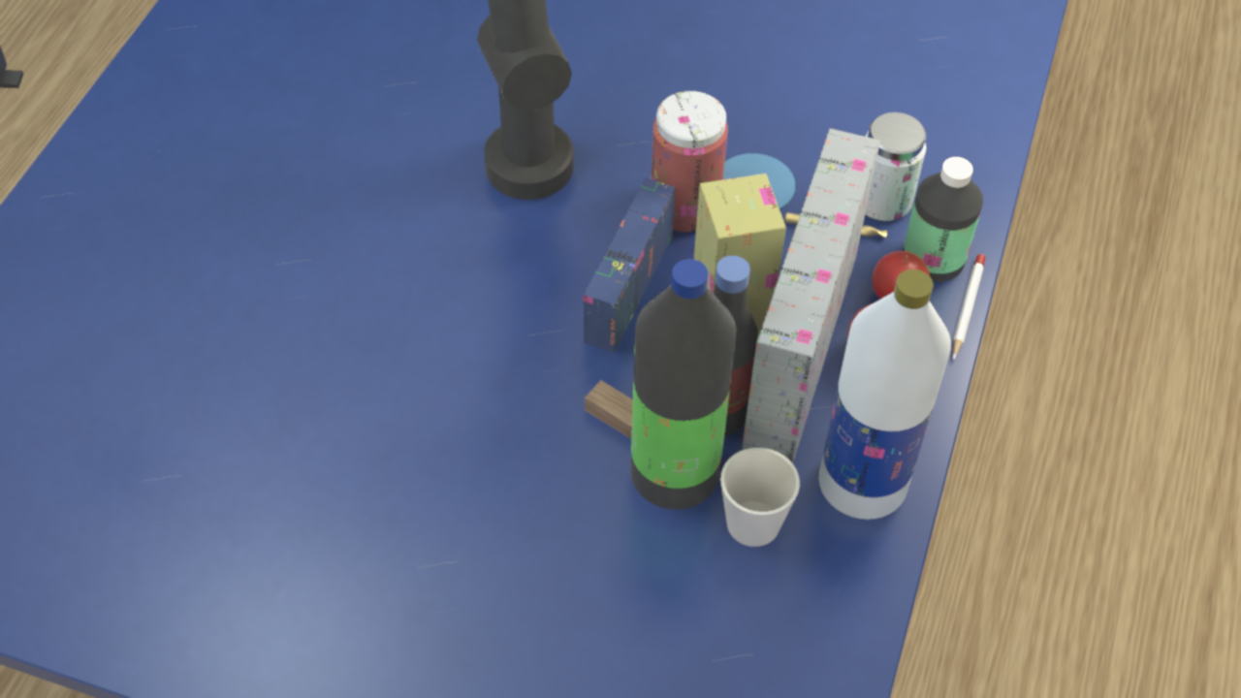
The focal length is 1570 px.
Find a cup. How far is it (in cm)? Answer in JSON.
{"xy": [758, 491], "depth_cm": 152.6}
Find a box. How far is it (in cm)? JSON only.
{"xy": [628, 265], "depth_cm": 161.0}
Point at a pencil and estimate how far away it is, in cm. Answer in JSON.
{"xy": [969, 302], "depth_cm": 168.0}
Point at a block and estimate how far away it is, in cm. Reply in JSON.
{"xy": [611, 407], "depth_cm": 157.8}
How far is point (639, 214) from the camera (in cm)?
165.1
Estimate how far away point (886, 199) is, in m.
1.72
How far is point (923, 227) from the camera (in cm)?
165.4
